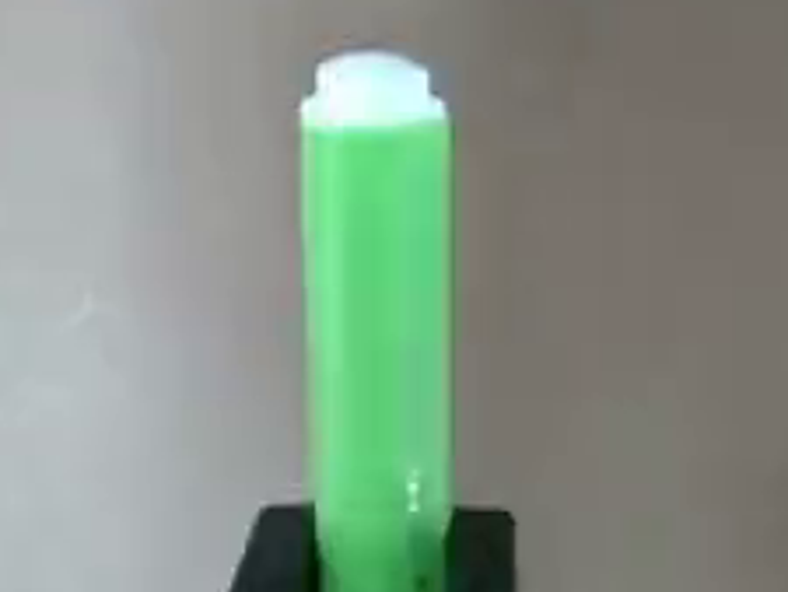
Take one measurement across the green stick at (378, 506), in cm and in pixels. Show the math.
Real span ≈ 1.5 cm
Endpoints: (313, 506), (450, 506)
Span in pixels = 450 - 313 = 137 px
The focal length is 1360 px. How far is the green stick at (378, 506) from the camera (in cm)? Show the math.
Depth = focal length · real span / span in pixels = 1360 · 1.5 / 137 = 14.9 cm
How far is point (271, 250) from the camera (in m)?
0.341
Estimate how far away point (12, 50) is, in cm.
33.0
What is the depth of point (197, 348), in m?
0.342
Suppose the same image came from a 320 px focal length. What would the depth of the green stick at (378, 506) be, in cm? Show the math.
Depth = focal length · real span / span in pixels = 320 · 1.5 / 137 = 3.5 cm
